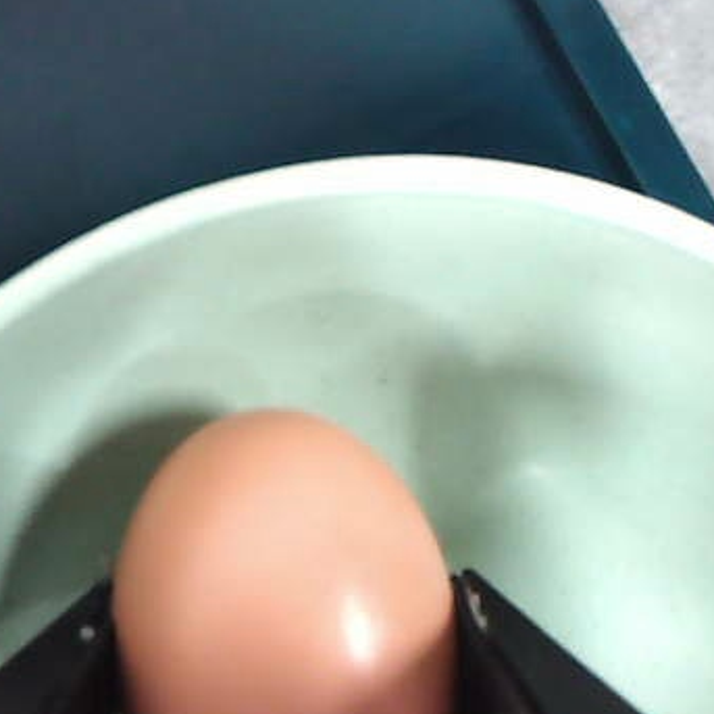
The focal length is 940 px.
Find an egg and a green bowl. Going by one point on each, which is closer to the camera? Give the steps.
Egg: at (286, 606), depth ≈ 10.2 cm
Green bowl: at (638, 425), depth ≈ 12.6 cm
Compare the depths: 10.2 < 12.6
Closer: egg
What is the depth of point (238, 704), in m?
0.10
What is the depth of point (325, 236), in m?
0.10
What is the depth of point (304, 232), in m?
0.10
